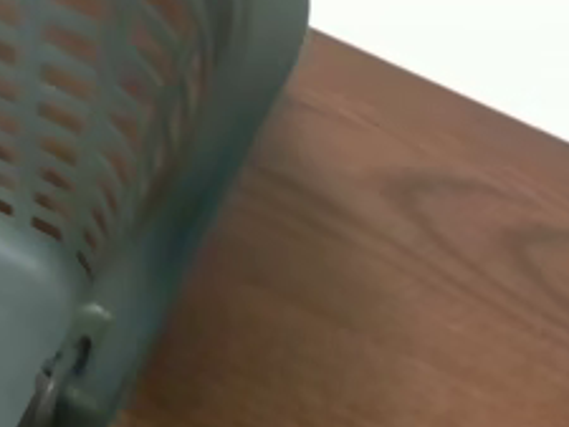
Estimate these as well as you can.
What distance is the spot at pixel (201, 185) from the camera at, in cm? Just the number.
20.2

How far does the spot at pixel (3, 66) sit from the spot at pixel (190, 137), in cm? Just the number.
16.9

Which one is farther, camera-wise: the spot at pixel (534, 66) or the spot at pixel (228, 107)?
spot at pixel (534, 66)

